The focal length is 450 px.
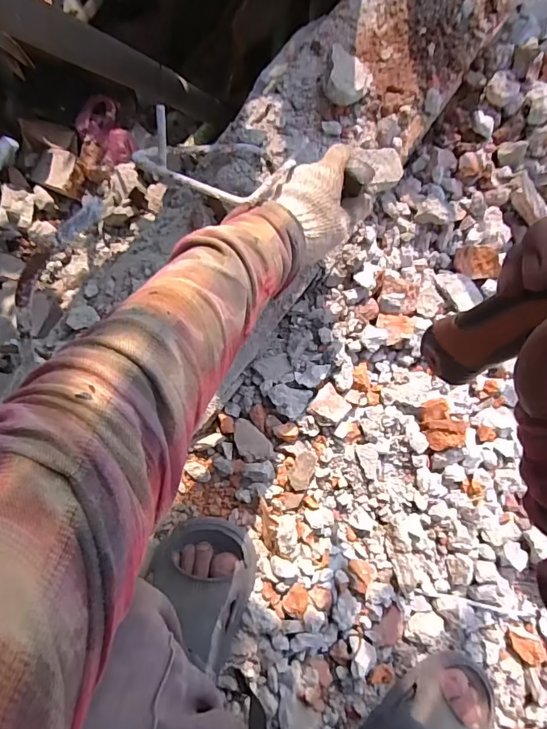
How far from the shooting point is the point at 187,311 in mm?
241

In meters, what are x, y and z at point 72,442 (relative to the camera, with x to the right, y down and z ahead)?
(-0.076, 0.029, 0.170)

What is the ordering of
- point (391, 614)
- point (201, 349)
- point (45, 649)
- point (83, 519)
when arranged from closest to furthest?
point (45, 649), point (83, 519), point (201, 349), point (391, 614)

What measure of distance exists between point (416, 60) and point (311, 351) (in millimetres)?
377

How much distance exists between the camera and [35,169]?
3.569 feet

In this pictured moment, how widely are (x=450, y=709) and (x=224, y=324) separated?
507mm

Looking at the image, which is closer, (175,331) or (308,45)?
(175,331)

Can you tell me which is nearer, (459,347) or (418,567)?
(459,347)

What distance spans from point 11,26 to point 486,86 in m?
0.615

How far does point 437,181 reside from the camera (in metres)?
0.617

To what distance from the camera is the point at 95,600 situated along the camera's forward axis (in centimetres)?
14.4

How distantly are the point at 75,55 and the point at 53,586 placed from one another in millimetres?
761

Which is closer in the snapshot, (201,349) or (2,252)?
(201,349)

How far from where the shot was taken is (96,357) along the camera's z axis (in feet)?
0.662

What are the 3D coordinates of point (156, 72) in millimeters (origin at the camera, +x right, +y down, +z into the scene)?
(-208, -520, 803)

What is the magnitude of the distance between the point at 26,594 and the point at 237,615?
400 mm

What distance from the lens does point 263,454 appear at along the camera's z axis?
52.1cm

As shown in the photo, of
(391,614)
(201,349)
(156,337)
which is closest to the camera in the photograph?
(156,337)

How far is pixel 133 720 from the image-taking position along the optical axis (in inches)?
6.19

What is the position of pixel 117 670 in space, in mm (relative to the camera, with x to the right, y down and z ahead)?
(-57, 112, 166)

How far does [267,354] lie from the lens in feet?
1.797

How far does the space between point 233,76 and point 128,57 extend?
264mm

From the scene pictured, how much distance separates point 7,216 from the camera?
106.2 cm
